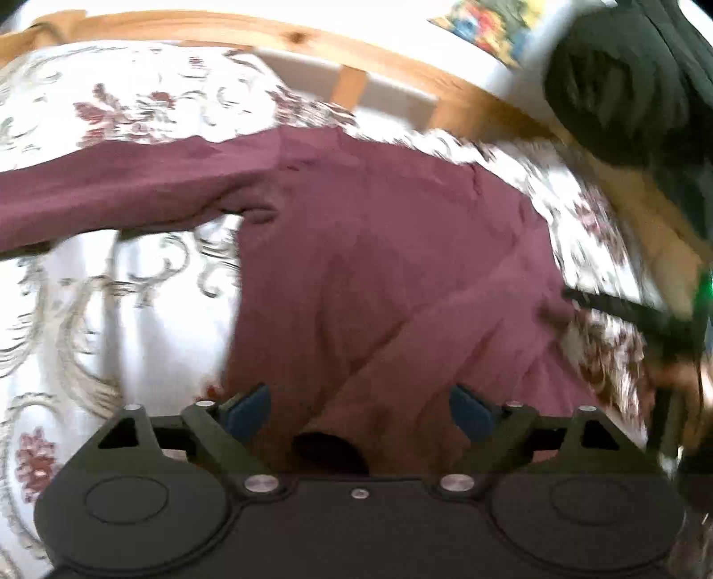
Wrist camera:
In the real scene, the point at x=286, y=438 and the point at x=231, y=173 are separated by 225 millimetres, point to point.
The camera sees the point at x=286, y=438 at a depth of 174 millimetres.
The straight-line distance between the point at x=116, y=336 and the point at x=136, y=353 is 17 millimetres.
The camera is separated from the point at x=136, y=353 by 165 millimetres.
Measured in 3D, the distance from the point at x=560, y=84 to the point at x=627, y=344 is 379 millimetres.
Relative to the point at x=231, y=173, the point at x=627, y=344 is further back by 64 millimetres.
Relative to the camera, the point at x=293, y=455 sits at a depth of 168 millimetres.
